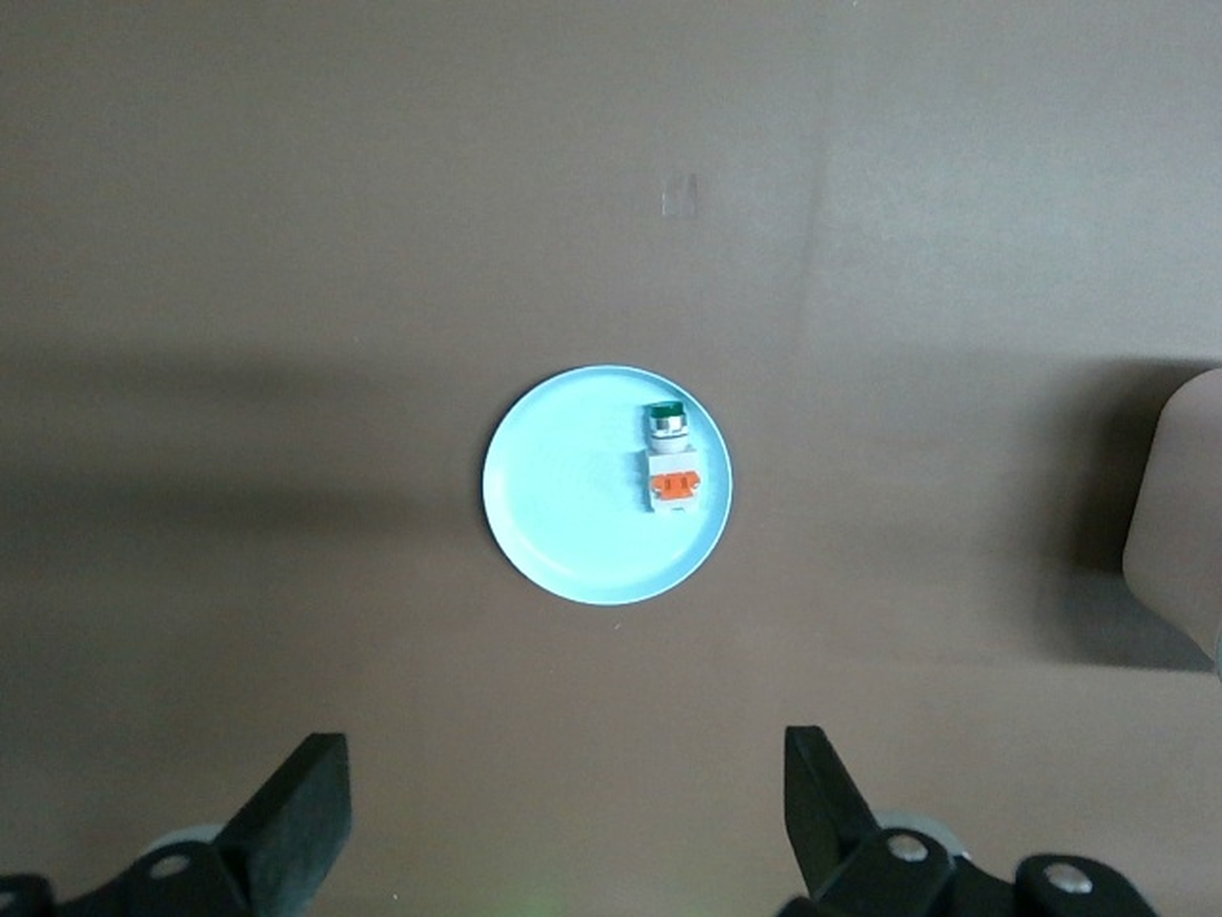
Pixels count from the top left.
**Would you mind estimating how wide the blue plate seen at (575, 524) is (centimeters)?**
roughly 18.3cm

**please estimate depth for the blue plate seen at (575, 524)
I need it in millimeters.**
567mm.

